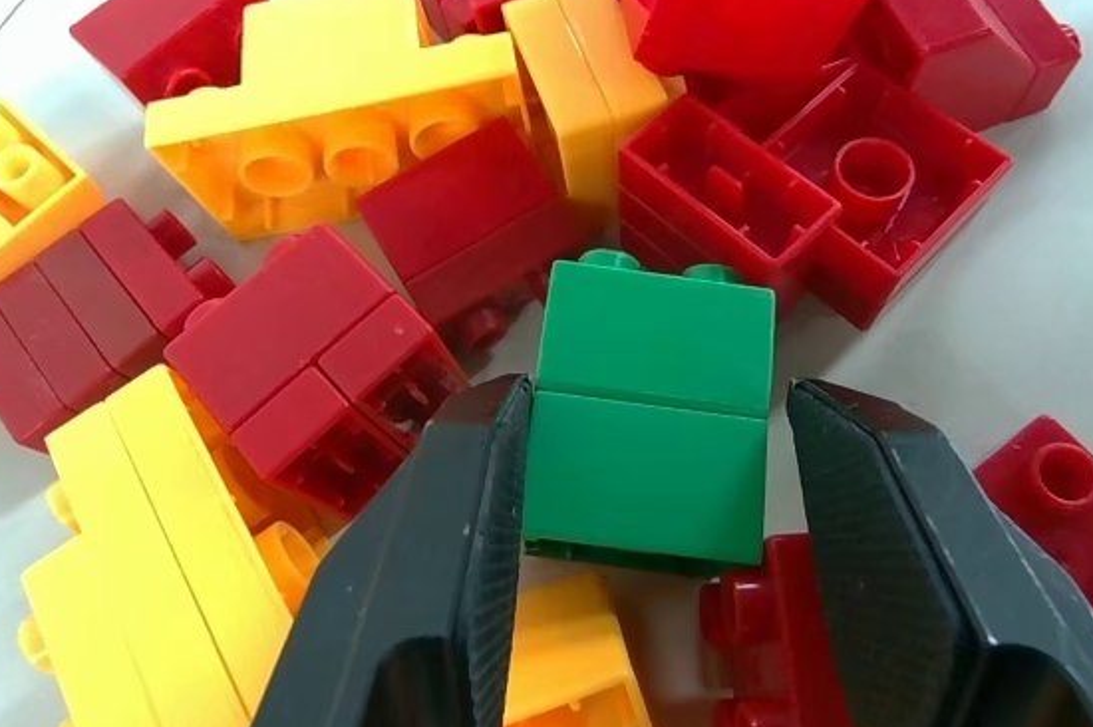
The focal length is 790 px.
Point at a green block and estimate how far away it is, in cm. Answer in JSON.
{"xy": [648, 481], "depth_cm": 10.7}
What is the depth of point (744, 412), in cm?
11.1
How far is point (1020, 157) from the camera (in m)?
0.139
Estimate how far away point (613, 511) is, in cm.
10.6
